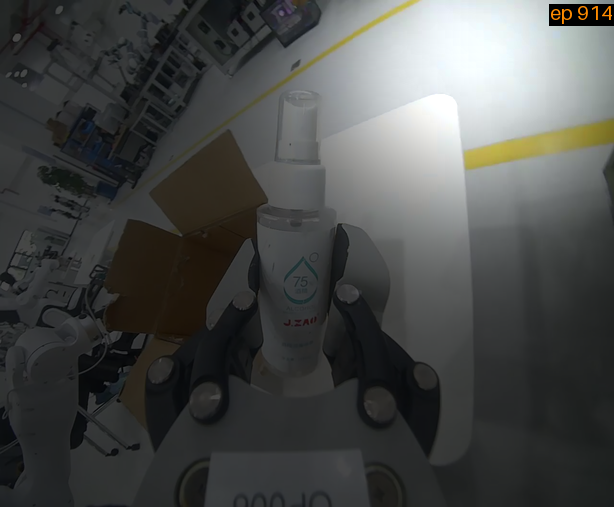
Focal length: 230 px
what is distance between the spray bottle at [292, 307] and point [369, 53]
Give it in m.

Approximately 2.06 m.

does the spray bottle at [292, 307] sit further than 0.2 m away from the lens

Nope

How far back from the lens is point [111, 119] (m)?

About 4.13 m from the camera.

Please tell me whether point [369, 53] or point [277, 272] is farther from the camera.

The farther one is point [369, 53].

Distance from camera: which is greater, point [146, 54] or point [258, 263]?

Point [146, 54] is more distant.

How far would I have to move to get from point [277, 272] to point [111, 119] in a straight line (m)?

Around 5.84 m.

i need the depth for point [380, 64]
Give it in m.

1.46 m, roughly.

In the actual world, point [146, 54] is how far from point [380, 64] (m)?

It's about 4.35 m.

